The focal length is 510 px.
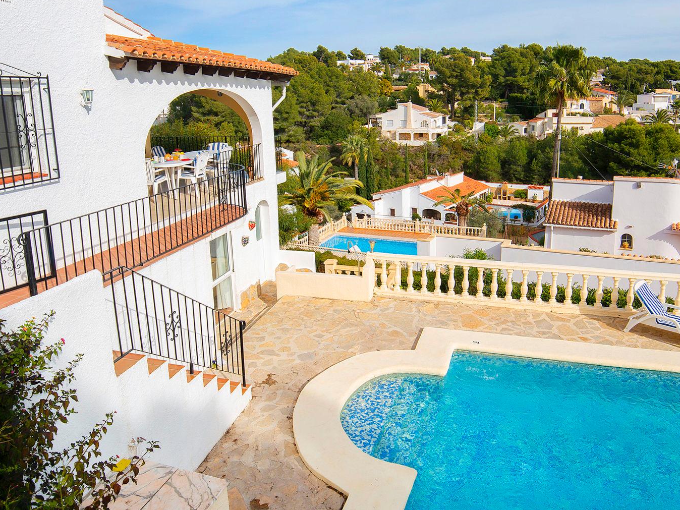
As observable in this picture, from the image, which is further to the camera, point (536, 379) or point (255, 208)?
point (255, 208)

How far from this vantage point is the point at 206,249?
10828 mm

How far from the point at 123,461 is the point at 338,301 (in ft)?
26.4

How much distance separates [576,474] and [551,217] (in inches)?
898

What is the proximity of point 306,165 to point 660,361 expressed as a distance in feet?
55.1

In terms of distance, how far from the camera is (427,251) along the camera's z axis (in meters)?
33.8

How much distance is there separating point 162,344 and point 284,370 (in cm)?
215

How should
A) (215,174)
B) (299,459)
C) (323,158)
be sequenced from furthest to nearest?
1. (323,158)
2. (215,174)
3. (299,459)

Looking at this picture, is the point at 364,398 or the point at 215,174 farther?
the point at 215,174

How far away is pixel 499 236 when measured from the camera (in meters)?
41.3

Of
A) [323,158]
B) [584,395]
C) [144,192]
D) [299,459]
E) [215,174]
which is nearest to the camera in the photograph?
[299,459]

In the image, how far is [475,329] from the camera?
36.5 feet

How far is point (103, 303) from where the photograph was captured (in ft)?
18.5

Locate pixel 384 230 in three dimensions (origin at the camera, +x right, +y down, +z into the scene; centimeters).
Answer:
(335, -183, 3760)

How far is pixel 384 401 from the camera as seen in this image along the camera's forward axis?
8.94m

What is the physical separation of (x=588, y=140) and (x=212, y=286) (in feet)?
171

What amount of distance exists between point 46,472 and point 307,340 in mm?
6379

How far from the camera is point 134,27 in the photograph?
1299 centimetres

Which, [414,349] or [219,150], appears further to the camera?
[219,150]

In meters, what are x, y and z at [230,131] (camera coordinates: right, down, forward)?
(-7.87, -9.08, 37.75)

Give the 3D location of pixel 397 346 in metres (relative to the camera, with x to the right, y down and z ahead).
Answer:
(1.20, 1.83, 10.53)

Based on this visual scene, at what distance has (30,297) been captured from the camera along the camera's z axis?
4763 mm

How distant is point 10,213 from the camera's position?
25.8ft
